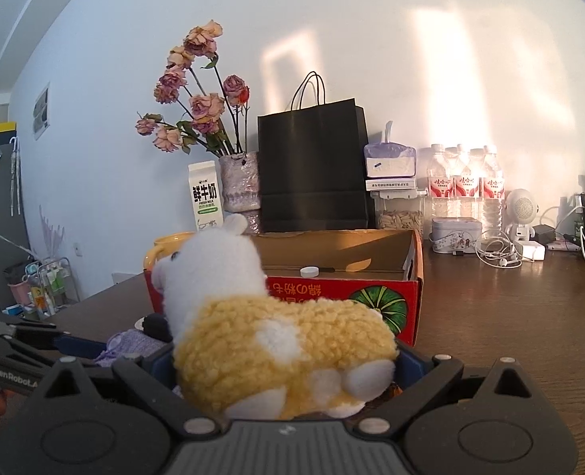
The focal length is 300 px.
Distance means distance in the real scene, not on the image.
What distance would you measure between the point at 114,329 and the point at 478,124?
0.83 m

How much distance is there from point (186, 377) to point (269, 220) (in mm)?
648

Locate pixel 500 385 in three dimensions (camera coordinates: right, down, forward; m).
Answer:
(0.065, 0.043, 0.066)

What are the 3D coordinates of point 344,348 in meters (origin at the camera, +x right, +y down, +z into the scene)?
(0.018, 0.038, 0.097)

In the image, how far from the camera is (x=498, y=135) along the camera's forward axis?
1.813 ft

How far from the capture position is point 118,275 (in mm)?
1255

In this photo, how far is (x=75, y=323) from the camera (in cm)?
37.1

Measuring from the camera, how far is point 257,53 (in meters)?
0.76

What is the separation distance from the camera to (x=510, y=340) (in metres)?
0.23

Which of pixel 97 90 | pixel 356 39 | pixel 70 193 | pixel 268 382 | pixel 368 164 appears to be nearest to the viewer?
pixel 268 382

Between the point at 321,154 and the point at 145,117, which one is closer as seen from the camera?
the point at 321,154

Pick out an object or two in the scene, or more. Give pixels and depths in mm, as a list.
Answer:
- plush alpaca (272, 331): 95 mm

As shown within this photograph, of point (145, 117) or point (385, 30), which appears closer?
point (385, 30)

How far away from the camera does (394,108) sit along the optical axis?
0.65 meters

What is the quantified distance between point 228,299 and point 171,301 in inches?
1.40

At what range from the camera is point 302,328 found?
0.10 m

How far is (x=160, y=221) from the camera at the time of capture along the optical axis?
1.05 meters

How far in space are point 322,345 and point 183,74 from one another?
69.7 centimetres
